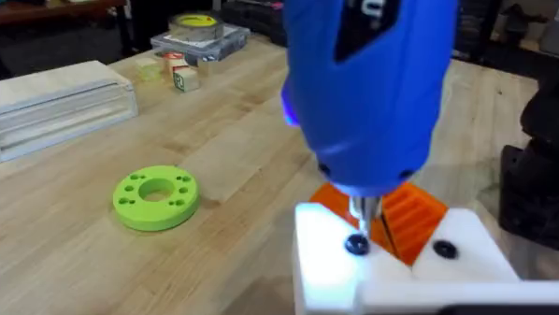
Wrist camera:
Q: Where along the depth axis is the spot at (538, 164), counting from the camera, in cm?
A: About 40 cm.
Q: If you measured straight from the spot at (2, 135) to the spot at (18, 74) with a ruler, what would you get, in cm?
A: About 260 cm.
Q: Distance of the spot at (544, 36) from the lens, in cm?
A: About 151 cm.
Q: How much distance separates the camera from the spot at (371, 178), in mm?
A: About 124 mm.
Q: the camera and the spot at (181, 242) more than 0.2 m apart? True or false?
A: True.
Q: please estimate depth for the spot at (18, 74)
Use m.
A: About 2.45 m.
